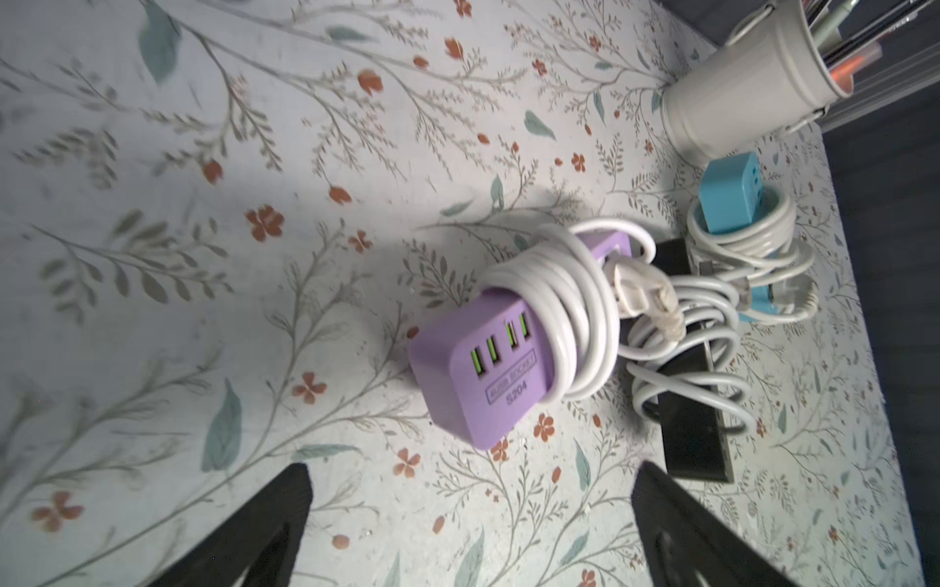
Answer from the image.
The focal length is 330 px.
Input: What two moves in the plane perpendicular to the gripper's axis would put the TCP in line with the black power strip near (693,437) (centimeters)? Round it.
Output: right by 14 centimeters and down by 7 centimeters
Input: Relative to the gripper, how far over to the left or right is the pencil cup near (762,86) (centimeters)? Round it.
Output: right by 25 centimeters
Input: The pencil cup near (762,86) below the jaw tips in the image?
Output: no
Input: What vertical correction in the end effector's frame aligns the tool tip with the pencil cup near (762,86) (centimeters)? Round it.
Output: up by 11 centimeters
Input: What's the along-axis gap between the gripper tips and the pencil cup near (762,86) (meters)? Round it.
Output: 0.26 meters
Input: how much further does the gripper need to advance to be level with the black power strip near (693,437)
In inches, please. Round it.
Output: 3 inches
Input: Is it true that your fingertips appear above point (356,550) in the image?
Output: yes
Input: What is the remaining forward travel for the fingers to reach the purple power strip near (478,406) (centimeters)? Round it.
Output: 4 centimeters
